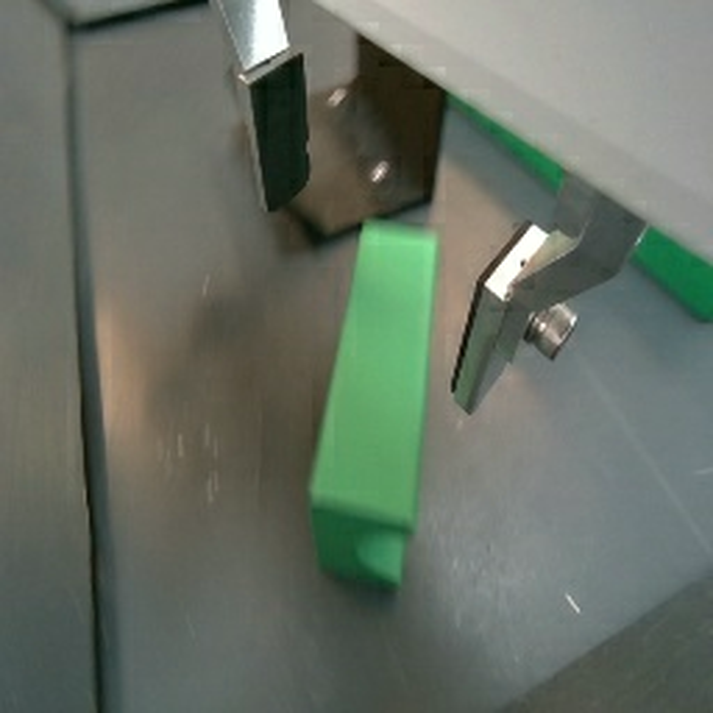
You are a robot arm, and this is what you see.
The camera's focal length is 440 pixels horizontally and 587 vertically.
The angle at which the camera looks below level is 54°.
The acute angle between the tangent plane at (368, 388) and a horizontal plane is 0°.
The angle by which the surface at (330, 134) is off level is 1°.
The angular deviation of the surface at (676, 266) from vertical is 1°.
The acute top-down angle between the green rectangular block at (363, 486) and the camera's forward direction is 10°.
